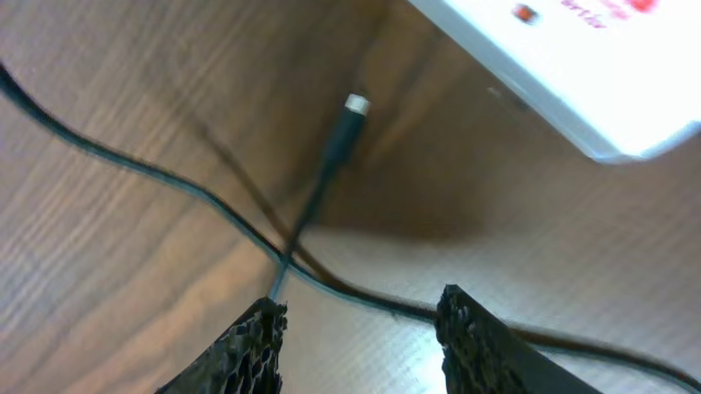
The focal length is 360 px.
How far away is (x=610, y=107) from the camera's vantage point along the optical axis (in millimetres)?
111

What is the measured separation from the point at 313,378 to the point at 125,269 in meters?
0.109

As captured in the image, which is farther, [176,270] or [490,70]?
[176,270]

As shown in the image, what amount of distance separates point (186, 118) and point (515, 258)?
0.158m

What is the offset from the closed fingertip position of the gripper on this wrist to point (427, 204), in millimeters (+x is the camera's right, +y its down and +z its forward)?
(33, -31, 52)

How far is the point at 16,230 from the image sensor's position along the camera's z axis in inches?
7.58

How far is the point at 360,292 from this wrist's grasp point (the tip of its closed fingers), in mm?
60

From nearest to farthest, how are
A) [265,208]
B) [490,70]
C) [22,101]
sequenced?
[490,70] < [265,208] < [22,101]

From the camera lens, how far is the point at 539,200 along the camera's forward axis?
13.7 cm

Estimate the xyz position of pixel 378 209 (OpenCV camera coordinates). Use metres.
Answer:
(0.013, 0.006, 0.151)

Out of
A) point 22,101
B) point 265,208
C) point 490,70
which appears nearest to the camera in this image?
point 490,70

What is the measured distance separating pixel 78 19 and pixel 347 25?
0.141 m

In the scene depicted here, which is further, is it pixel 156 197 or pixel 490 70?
pixel 156 197

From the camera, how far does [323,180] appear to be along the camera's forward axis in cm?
15.6

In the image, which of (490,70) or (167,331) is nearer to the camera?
(490,70)

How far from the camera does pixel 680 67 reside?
10.6 centimetres

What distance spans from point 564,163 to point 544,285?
1.88 inches

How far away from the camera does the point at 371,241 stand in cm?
15.2

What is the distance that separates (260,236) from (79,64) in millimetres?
131

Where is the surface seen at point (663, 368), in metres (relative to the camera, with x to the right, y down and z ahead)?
(0.117, 0.064, 0.131)

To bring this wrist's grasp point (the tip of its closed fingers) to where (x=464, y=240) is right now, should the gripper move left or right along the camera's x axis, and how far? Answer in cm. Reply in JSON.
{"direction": "right", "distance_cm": 4.8}

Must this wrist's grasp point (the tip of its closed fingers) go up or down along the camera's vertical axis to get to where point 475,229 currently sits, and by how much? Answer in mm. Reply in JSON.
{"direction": "up", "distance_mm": 21}

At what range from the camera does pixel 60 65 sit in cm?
18.2

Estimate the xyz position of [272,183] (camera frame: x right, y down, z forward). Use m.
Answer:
(-0.034, -0.005, 0.161)

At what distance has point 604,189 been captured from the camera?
13.2 centimetres

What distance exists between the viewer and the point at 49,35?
0.601 feet

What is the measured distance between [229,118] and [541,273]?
149mm
